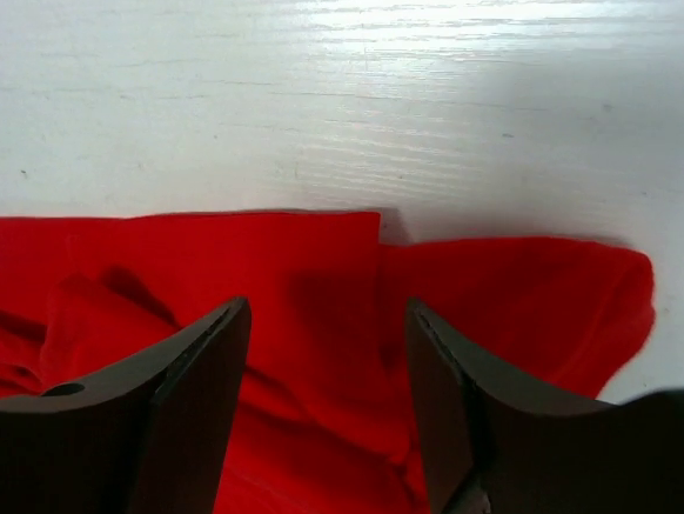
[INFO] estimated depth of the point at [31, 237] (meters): 0.243
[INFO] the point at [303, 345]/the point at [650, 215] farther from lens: point at [303, 345]
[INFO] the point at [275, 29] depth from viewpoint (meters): 0.166
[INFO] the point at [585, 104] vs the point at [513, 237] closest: point at [585, 104]
